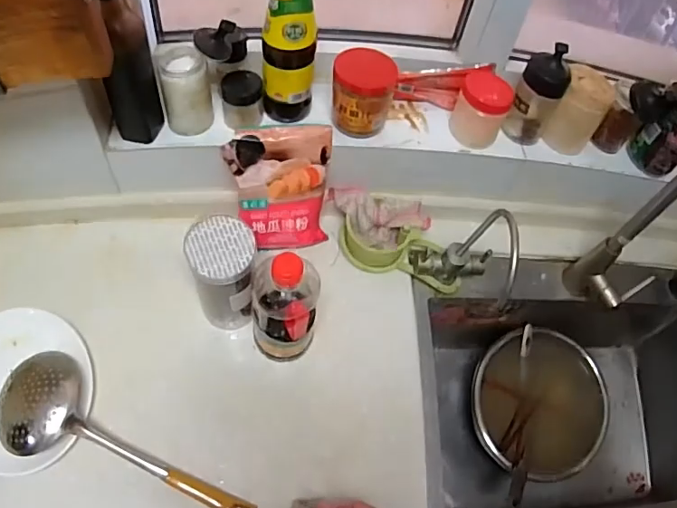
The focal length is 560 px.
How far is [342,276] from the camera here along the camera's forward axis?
32.80 inches

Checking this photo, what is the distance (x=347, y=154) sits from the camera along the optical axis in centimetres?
77.1

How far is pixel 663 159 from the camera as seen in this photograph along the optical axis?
77.8cm

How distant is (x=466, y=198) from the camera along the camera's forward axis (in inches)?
32.36

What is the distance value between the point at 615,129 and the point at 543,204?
0.574 ft

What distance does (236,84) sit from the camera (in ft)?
2.303

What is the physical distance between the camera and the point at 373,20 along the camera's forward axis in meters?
0.973

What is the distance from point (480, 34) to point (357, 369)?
0.517 meters

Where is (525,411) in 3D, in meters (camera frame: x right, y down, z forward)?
(0.330, 0.261, 0.902)

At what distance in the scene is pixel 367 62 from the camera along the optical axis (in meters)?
0.683

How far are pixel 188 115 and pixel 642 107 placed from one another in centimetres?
63.2

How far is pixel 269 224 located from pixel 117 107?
266mm

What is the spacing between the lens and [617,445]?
3.126 feet

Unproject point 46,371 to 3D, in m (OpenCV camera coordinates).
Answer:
(-0.389, 0.148, 0.659)

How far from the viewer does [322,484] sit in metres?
0.690

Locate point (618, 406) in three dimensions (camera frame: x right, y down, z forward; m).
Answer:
(0.577, 0.284, 0.997)
